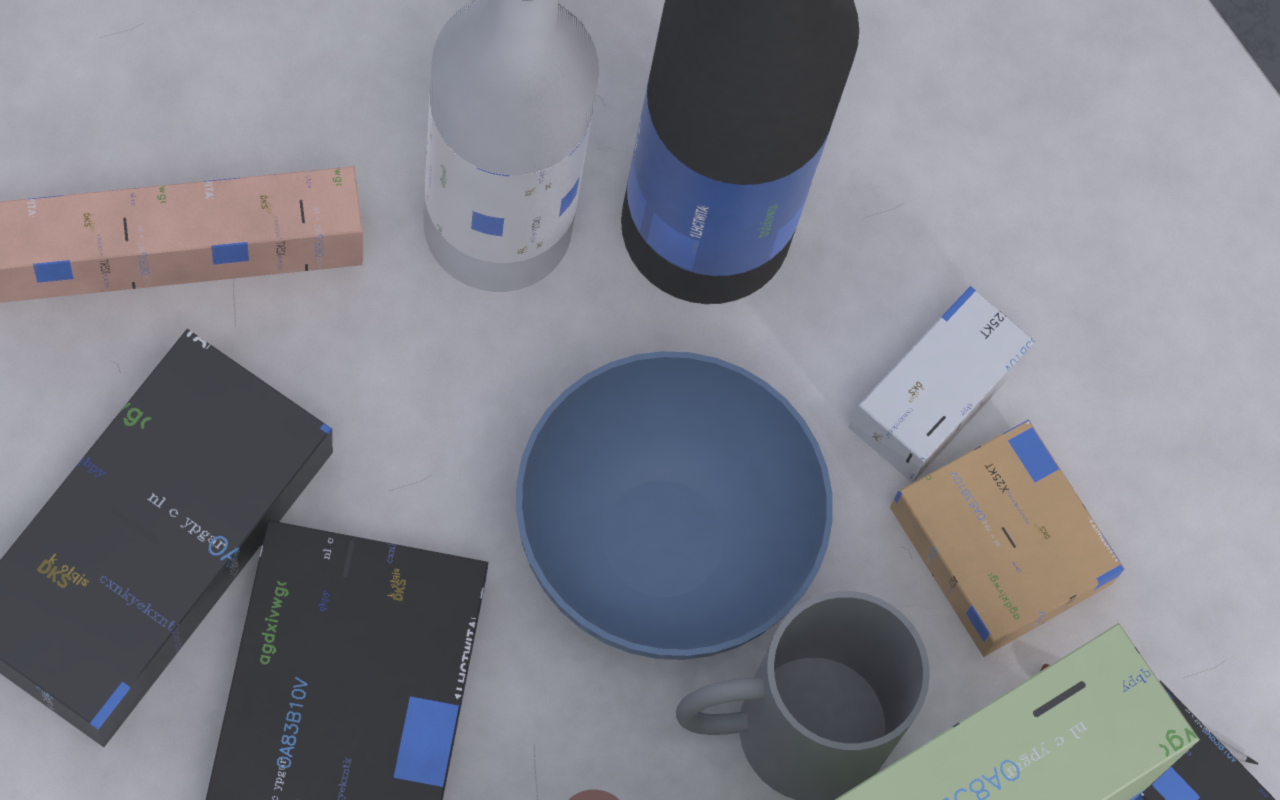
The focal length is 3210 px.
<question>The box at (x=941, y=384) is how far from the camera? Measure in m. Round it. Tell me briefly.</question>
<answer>Looks like 1.6 metres.</answer>
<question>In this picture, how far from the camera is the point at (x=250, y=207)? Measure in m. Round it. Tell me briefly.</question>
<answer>Around 1.6 metres.</answer>
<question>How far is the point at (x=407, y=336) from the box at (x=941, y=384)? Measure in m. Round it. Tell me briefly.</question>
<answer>I get 0.3 metres.</answer>
